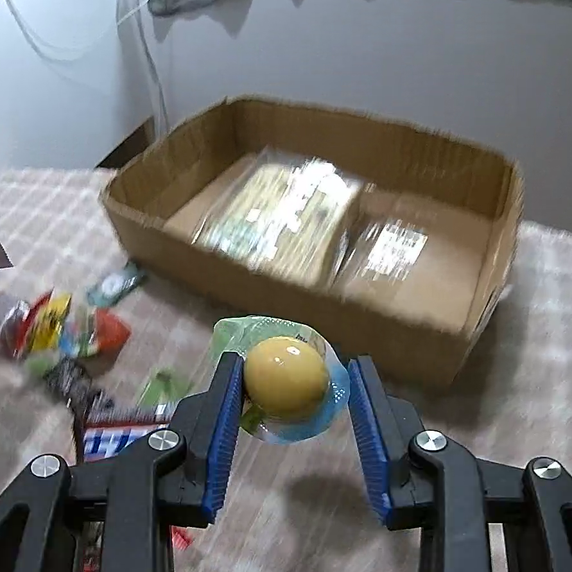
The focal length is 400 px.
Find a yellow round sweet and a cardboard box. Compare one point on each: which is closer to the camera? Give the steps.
Yellow round sweet: pixel (284, 373), depth ≈ 10.8 cm
Cardboard box: pixel (466, 188), depth ≈ 27.9 cm
Depths: 10.8 < 27.9
Closer to the camera: yellow round sweet
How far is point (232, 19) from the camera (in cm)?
61.8
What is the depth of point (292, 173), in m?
0.271
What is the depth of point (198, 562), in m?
0.145
